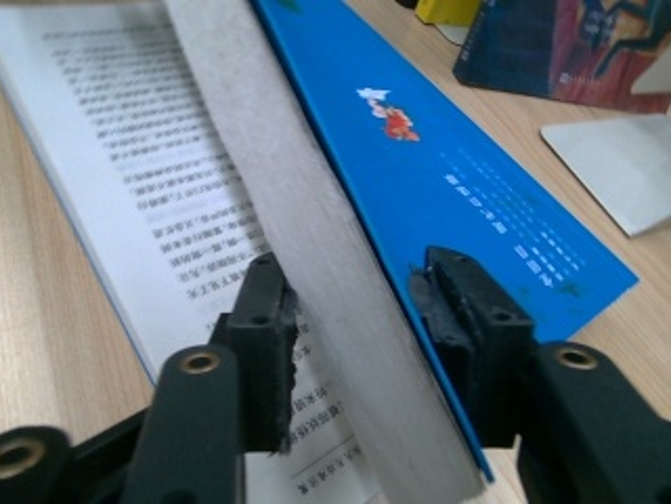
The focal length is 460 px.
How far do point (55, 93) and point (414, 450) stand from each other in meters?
0.161

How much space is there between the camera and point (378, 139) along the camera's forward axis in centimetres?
17.9

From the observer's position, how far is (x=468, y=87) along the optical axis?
288 mm

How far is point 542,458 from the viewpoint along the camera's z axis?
0.069m

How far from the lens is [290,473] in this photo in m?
0.122

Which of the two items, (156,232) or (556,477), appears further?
(156,232)

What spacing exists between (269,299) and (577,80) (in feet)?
0.987

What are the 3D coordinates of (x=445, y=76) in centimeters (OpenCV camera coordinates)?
(6.9, -11.0, 28.8)

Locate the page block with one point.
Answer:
(296, 198)

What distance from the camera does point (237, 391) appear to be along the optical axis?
62 mm

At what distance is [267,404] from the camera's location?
0.239ft

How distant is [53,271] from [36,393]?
41 mm

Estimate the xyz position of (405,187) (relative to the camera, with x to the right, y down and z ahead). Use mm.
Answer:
(25, -23, 165)

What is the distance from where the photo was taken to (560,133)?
0.279m

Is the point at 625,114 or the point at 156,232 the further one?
the point at 625,114

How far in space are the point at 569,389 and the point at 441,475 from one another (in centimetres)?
2.9

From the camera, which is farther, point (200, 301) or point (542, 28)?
point (542, 28)

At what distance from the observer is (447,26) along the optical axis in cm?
32.5
